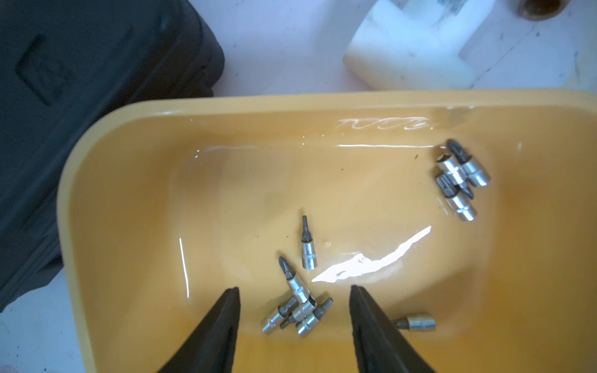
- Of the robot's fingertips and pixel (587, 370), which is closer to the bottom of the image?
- pixel (587, 370)
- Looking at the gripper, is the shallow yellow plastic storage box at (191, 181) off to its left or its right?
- left
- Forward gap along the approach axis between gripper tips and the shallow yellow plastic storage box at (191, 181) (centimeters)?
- 6.9 cm
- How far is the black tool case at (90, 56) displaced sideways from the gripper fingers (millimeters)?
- left: 79 mm
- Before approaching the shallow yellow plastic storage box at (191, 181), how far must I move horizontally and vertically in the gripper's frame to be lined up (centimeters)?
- left: 7.2 cm, up: 2.2 cm
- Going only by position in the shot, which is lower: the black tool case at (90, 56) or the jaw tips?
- the jaw tips
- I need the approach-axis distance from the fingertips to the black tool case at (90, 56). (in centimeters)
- 3.1 cm
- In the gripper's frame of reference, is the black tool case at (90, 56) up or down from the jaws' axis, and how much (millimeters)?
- up: 92 mm
